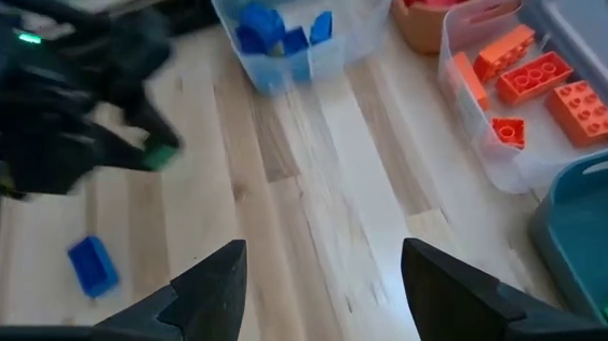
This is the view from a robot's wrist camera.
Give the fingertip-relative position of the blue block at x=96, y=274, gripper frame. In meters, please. 0.22 meters left, then 0.16 meters down, then 0.23 meters forward
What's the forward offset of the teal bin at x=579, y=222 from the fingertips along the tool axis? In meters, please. 0.21 meters
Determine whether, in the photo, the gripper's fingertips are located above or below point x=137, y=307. Above
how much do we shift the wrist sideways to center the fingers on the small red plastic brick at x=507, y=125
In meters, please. 0.22 meters right
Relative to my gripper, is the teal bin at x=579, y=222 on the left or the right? Right
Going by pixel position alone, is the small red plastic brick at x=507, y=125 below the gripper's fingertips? No
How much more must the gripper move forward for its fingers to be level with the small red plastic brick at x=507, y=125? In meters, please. 0.27 meters
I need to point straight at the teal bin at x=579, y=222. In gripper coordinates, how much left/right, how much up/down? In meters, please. 0.27 meters right, then 0.08 meters down
